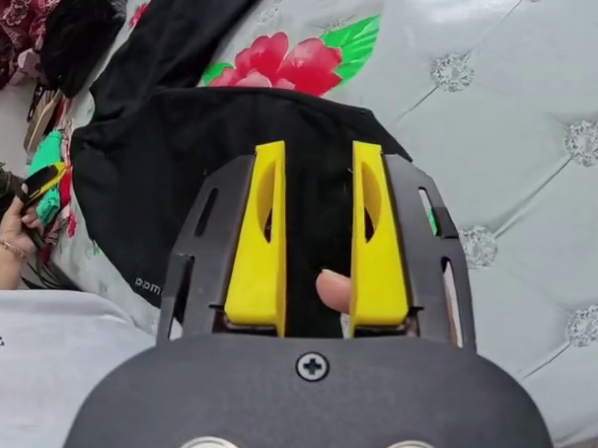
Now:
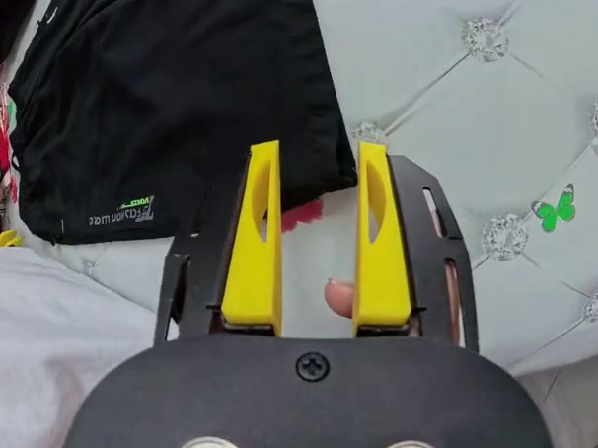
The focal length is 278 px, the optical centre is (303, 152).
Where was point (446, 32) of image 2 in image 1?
[551, 137]
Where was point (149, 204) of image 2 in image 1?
hidden
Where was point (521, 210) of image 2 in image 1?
out of view
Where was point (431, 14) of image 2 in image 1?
[538, 118]
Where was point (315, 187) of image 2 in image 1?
hidden
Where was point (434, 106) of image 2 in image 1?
[539, 210]
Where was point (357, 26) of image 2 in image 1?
[471, 128]
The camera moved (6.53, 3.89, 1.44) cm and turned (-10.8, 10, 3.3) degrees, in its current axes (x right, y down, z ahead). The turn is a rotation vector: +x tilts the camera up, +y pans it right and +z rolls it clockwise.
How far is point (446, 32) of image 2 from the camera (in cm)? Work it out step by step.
In image 1: (551, 137)
Lens distortion: too large to triangulate
Depth by eye ≈ 21.4 cm
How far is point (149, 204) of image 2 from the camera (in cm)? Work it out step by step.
In image 1: hidden, so can't triangulate
Depth by eye ≈ 32.3 cm
